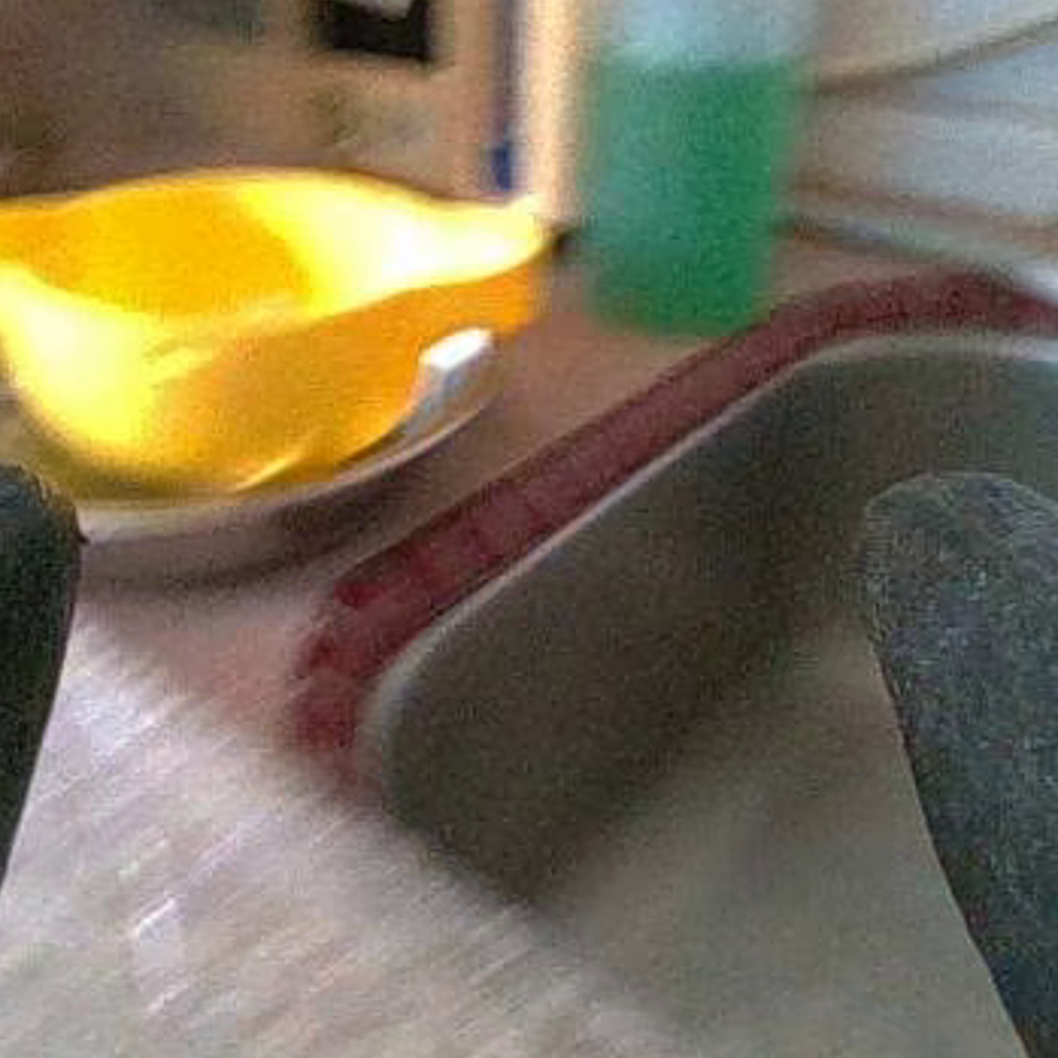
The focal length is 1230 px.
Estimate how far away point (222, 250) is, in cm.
34.0
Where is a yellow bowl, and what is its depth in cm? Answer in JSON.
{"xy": [222, 328], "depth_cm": 26.1}
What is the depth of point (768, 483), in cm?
39.1
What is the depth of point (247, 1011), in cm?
15.4
